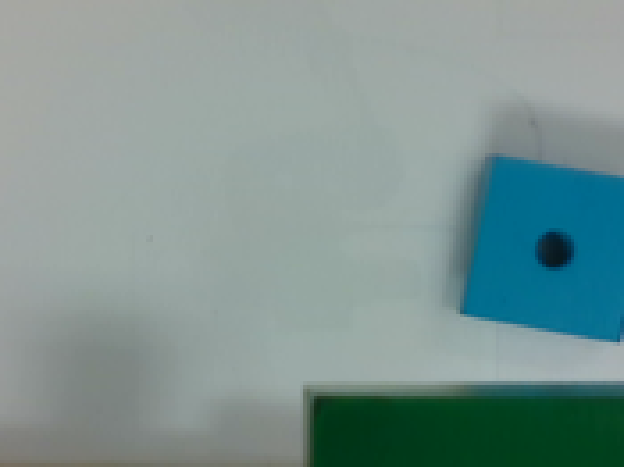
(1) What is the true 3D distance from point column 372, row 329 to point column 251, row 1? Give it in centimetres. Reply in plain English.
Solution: The distance is about 15.6 cm.
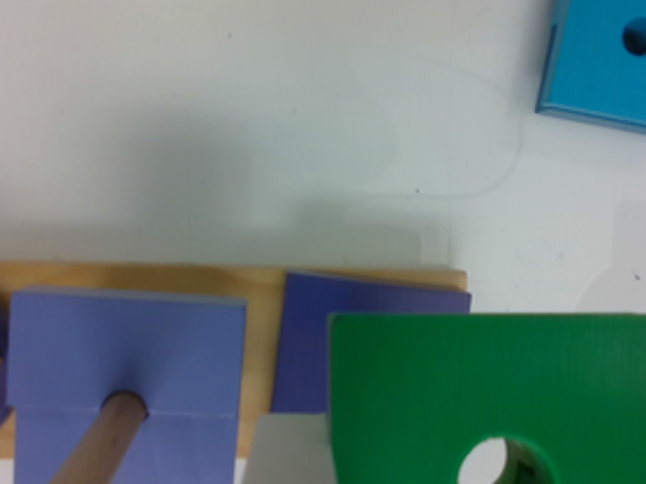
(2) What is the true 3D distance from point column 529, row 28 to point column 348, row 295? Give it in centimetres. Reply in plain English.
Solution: The distance is about 15.0 cm.
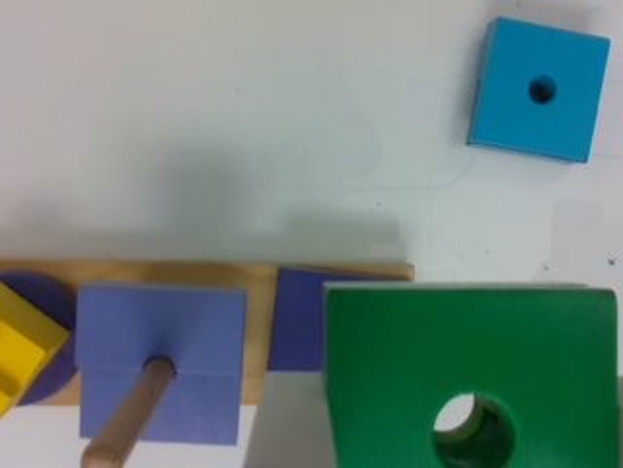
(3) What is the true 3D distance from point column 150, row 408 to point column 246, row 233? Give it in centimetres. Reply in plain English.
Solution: The distance is about 15.3 cm.
